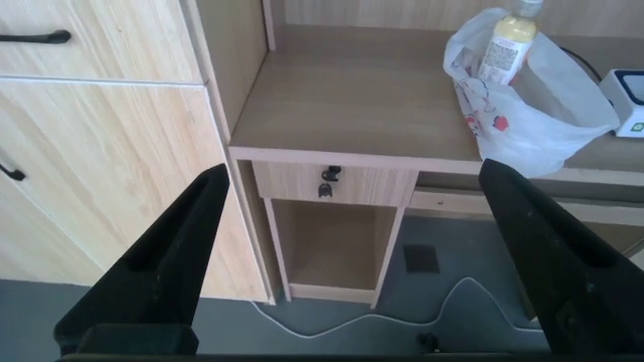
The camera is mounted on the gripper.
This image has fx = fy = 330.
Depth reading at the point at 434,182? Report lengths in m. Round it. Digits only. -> 0.58
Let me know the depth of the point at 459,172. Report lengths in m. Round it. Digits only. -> 0.51
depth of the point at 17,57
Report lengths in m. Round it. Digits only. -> 0.42
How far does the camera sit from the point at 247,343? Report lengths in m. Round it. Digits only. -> 0.92
